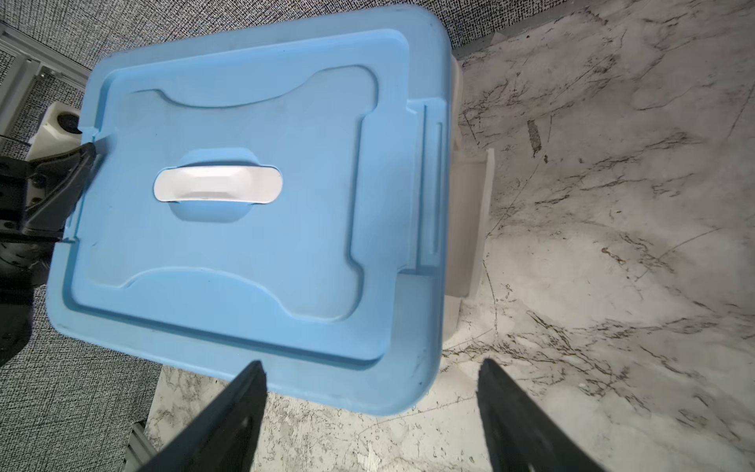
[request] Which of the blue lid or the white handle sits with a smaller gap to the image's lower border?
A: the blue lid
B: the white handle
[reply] A
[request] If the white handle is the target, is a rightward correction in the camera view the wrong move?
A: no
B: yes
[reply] B
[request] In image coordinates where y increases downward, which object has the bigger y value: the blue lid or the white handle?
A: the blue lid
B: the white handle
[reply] A
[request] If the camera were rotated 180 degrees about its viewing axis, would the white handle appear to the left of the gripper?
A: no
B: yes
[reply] A
